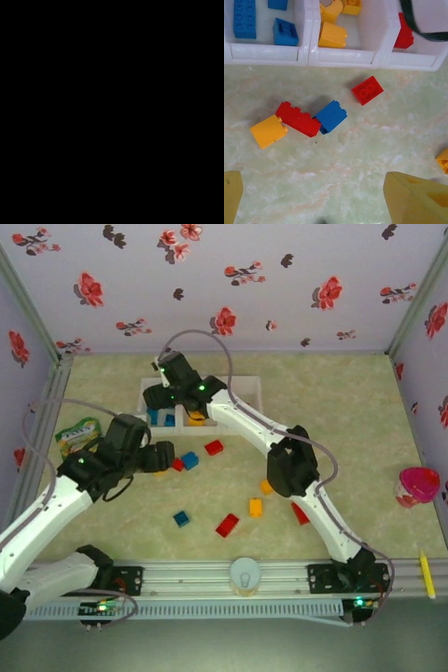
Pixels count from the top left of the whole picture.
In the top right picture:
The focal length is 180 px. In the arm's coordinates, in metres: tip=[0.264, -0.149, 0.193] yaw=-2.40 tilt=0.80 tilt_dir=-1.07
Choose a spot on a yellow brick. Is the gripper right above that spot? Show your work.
Yellow brick: at (269, 131)
Where the gripper would land: (283, 163)
Offset right in the image ≈ -0.023 m
Offset up in the image ≈ 0.040 m
Image right, in the arm's axes = (cos(yaw), sin(yaw)) = (cos(-2.40), sin(-2.40)) = (-0.737, -0.675)
Image up, in the arm's axes = (-sin(yaw), cos(yaw)) = (0.675, -0.737)
Move = offset right * image right + offset up * image up = -0.023 * (-0.737, -0.675) + 0.040 * (0.675, -0.737) = (0.044, -0.014) m
Target = tip + move = (0.264, -0.149) + (0.044, -0.014) = (0.308, -0.163) m
Length of the move = sqrt(0.044^2 + (-0.014)^2) = 0.046 m
Lined up (within 0.02 m)? 0.046 >= 0.02, so no
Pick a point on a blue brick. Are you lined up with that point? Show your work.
Blue brick: at (330, 116)
Where the gripper would land: (283, 163)
Offset right in the image ≈ 0.061 m
Offset up in the image ≈ 0.066 m
Image right, in the arm's axes = (cos(yaw), sin(yaw)) = (cos(-2.40), sin(-2.40)) = (-0.737, -0.675)
Image up, in the arm's axes = (-sin(yaw), cos(yaw)) = (0.675, -0.737)
Move = offset right * image right + offset up * image up = 0.061 * (-0.737, -0.675) + 0.066 * (0.675, -0.737) = (0.000, -0.090) m
Target = tip + move = (0.264, -0.149) + (0.000, -0.090) = (0.264, -0.239) m
Length of the move = sqrt(0.000^2 + (-0.090)^2) = 0.090 m
Lined up (within 0.02 m)? 0.090 >= 0.02, so no
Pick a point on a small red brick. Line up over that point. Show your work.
Small red brick: at (367, 90)
Where the gripper would land: (283, 163)
Offset right in the image ≈ 0.127 m
Offset up in the image ≈ 0.117 m
Image right, in the arm's axes = (cos(yaw), sin(yaw)) = (cos(-2.40), sin(-2.40)) = (-0.737, -0.675)
Image up, in the arm's axes = (-sin(yaw), cos(yaw)) = (0.675, -0.737)
Move = offset right * image right + offset up * image up = 0.127 * (-0.737, -0.675) + 0.117 * (0.675, -0.737) = (-0.015, -0.172) m
Target = tip + move = (0.264, -0.149) + (-0.015, -0.172) = (0.249, -0.321) m
Length of the move = sqrt((-0.015)^2 + (-0.172)^2) = 0.173 m
Lined up before moving (within 0.02 m)? 0.173 >= 0.02, so no
